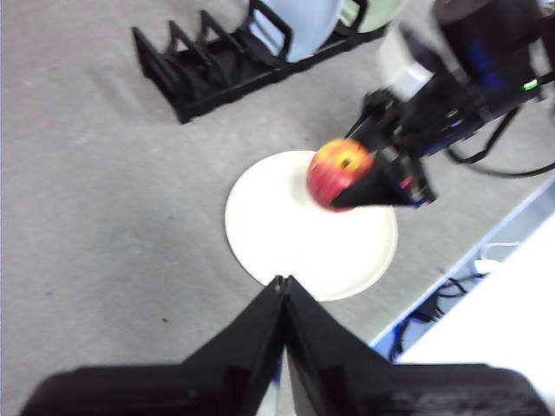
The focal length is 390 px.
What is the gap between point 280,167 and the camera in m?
0.514

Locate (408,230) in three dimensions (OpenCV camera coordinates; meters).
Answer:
(0.157, 0.027, 0.496)

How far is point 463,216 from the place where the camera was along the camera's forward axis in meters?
0.514

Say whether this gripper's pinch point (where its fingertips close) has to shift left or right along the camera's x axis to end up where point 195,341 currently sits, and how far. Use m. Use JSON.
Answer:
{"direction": "left", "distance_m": 0.090}

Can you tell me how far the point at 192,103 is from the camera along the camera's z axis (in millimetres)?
539

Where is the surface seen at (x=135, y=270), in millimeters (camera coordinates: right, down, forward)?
(-163, 69, 435)

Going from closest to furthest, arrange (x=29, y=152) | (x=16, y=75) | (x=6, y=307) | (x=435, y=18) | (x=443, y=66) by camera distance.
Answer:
(x=435, y=18) < (x=443, y=66) < (x=6, y=307) < (x=29, y=152) < (x=16, y=75)

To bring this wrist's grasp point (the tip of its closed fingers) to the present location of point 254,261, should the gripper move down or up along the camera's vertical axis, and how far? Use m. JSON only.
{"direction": "down", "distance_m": 0.033}

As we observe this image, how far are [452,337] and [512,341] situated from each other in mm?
68

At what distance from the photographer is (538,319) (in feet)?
1.493

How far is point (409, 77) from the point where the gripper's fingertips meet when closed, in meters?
0.266

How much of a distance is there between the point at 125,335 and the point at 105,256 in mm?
93

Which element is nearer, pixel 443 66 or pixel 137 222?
pixel 443 66

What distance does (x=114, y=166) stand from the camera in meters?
0.502

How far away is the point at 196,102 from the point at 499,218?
0.432 metres

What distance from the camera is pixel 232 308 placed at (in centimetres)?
42.5

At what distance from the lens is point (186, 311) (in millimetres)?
418

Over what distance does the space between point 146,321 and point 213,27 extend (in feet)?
1.319

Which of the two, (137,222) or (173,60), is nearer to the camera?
(137,222)

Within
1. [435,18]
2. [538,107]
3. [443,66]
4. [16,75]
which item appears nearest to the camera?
[435,18]

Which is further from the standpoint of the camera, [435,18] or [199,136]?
[199,136]

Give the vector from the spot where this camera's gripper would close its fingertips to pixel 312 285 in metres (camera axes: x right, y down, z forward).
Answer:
(0.032, 0.060, 0.307)

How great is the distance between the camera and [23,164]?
1.609ft

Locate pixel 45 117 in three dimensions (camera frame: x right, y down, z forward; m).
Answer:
(-0.320, -0.122, 0.531)

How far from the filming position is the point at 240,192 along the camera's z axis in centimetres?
48.9

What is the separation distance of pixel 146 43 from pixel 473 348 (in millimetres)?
540

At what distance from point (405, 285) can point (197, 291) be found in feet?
0.776
